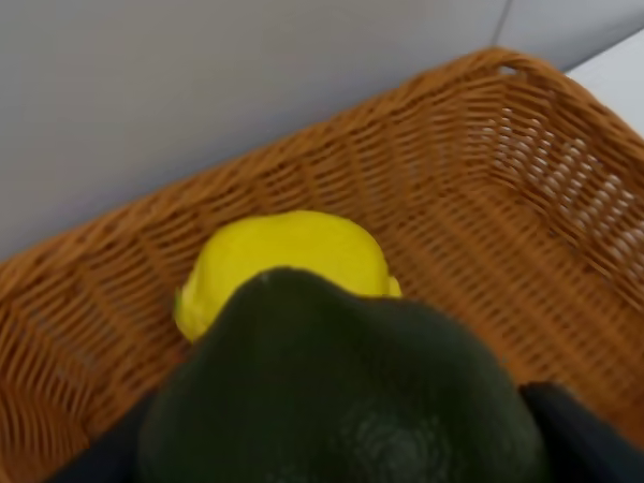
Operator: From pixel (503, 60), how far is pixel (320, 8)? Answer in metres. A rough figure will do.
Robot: 0.10 m
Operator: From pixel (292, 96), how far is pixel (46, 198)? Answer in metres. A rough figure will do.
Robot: 0.13 m
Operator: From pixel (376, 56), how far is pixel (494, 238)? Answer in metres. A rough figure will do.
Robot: 0.12 m
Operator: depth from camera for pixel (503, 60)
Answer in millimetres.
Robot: 346 mm
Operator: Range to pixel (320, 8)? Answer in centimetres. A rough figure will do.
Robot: 31 cm
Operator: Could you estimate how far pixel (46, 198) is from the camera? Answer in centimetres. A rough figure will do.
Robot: 31 cm
